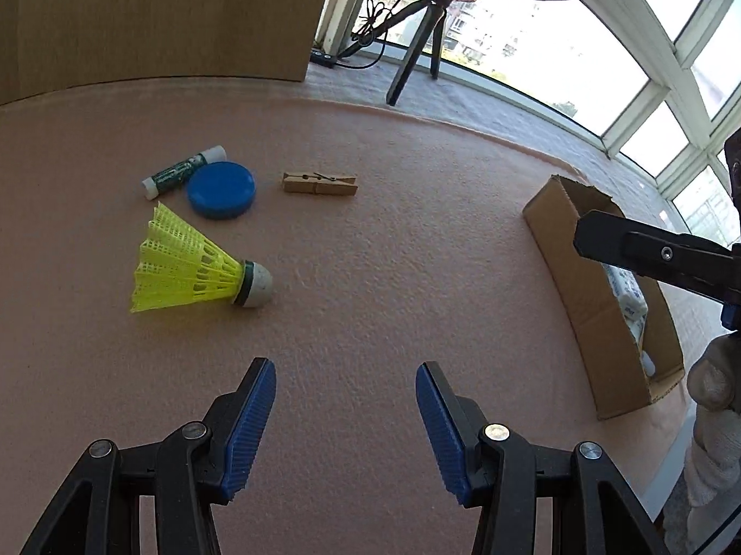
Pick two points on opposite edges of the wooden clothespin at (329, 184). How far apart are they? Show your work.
Actual span ~ 6.1 cm
Opposite edges: (281, 183), (357, 185)
Span in the image = sqrt((357 - 281)**2 + (185 - 183)**2) = 76 px
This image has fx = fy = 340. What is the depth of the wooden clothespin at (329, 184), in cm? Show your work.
Depth = focal length * actual span / span in the image = 340 * 6.1 / 76 = 27.3 cm
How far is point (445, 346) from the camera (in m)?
0.226
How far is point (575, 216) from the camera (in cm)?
27.1
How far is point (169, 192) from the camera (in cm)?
21.9
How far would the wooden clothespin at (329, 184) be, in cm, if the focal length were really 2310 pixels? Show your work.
Depth = focal length * actual span / span in the image = 2310 * 6.1 / 76 = 185.4 cm
